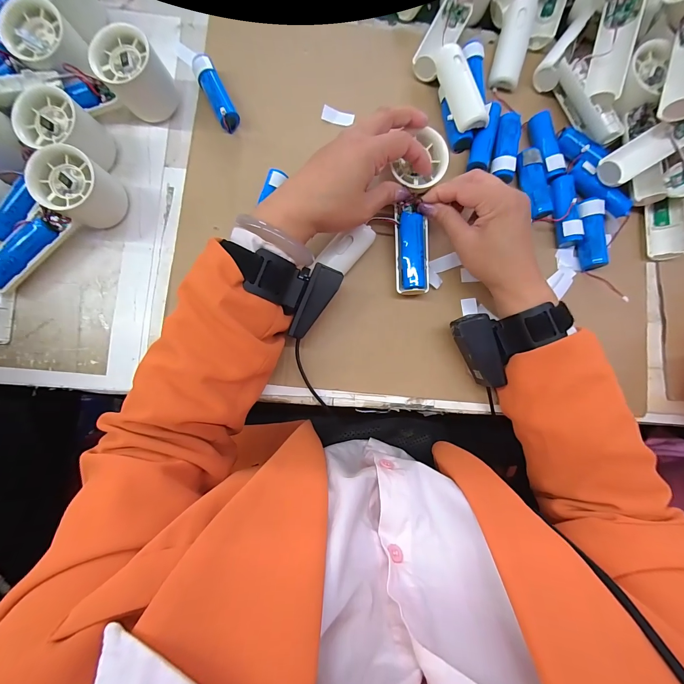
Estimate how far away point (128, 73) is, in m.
0.28
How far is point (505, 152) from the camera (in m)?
0.33
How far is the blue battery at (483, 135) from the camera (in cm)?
33.5
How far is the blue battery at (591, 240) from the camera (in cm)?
33.3
